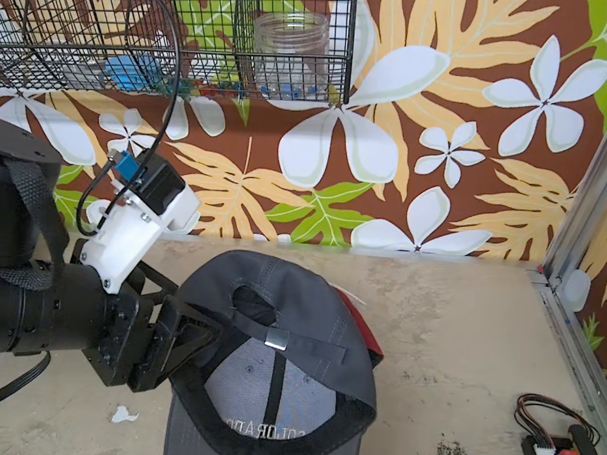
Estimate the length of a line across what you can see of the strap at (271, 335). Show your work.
Real size ≈ 11.1 cm
Edges: (233, 322), (342, 360)
Apparent size = √((342 − 233)² + (360 − 322)²) = 115 px
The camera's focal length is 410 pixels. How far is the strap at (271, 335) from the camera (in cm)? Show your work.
Distance = focal length × real size / apparent size = 410 × 11.1 / 115 = 39.6 cm
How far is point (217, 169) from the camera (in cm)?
68.6
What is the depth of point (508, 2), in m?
0.486
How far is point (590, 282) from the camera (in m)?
0.624
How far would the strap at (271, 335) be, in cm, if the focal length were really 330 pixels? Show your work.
Distance = focal length × real size / apparent size = 330 × 11.1 / 115 = 31.9 cm
